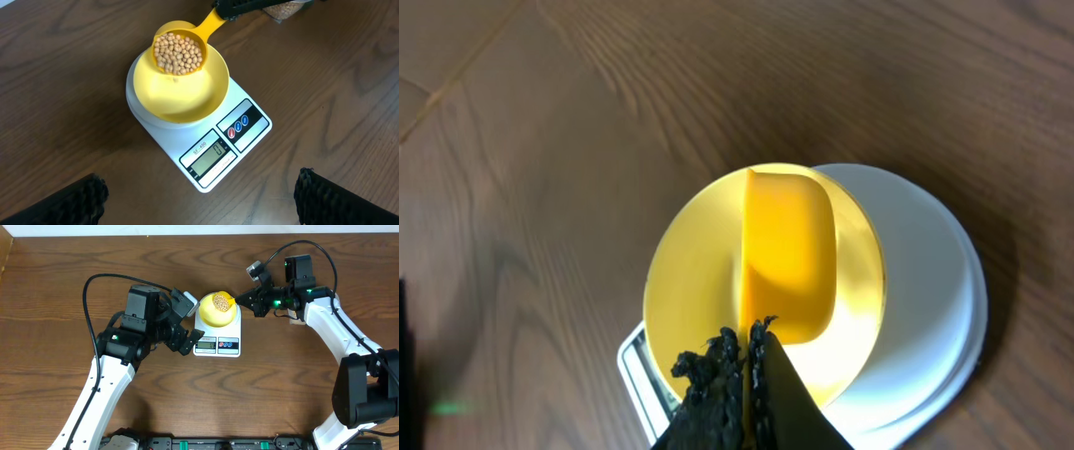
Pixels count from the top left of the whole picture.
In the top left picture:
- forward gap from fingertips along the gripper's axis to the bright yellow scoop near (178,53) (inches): 6.5
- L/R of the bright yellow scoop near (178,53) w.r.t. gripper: left
